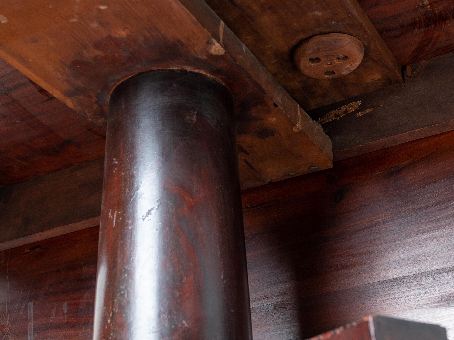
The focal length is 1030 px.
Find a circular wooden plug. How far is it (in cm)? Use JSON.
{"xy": [328, 56], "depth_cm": 103.8}
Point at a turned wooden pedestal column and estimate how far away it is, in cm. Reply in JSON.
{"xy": [170, 224], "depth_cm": 87.0}
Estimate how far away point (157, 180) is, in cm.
89.2
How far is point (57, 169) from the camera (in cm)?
127.8
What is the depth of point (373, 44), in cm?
104.8
